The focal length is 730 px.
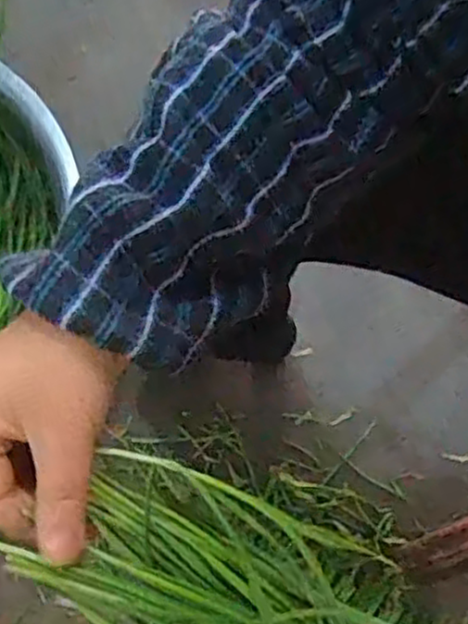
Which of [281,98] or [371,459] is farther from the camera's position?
[371,459]

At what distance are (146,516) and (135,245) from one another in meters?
0.118

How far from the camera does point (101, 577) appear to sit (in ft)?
0.963

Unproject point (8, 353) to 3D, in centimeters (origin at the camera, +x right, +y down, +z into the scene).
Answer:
(-9.3, 1.8, 29.7)

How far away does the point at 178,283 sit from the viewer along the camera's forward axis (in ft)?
1.068

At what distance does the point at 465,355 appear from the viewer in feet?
2.852

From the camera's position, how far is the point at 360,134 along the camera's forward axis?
1.139 feet

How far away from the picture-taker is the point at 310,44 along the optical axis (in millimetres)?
330

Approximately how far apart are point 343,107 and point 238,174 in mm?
55

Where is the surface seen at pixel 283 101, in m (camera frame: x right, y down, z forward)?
(0.021, -0.089, 0.330)

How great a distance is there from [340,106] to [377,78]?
0.068 feet

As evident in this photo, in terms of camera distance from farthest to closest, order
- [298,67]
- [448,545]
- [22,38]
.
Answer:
1. [22,38]
2. [448,545]
3. [298,67]

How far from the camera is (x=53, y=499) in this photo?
290mm

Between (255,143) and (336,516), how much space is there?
55.5 centimetres

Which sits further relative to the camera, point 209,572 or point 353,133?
point 353,133

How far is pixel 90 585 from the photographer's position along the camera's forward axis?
0.290 meters

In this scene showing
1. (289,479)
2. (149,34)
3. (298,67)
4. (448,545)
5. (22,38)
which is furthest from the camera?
(149,34)

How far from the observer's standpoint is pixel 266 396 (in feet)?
2.683

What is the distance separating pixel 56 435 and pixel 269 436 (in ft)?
1.766

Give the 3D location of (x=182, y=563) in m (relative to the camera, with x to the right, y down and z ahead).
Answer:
(-0.023, 0.112, 0.311)

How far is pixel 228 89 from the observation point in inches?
12.73

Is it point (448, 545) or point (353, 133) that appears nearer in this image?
point (353, 133)

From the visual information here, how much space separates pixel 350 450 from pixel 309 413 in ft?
0.207
